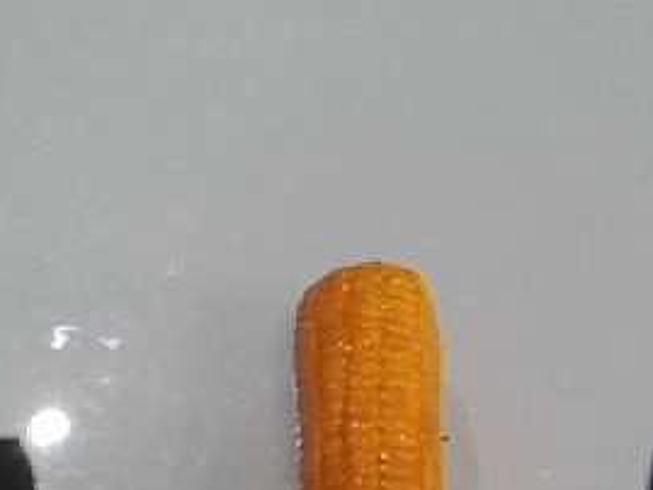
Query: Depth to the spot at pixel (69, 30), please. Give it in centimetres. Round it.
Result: 49
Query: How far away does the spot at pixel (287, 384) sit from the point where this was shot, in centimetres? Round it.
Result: 39
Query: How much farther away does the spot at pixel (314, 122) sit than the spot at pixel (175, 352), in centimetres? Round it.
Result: 6
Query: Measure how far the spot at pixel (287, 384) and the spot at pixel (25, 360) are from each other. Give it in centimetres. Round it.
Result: 9
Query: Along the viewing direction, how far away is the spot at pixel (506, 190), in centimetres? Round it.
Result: 44
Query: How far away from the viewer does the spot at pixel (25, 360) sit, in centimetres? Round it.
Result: 39
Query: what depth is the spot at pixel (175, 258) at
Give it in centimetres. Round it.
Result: 42
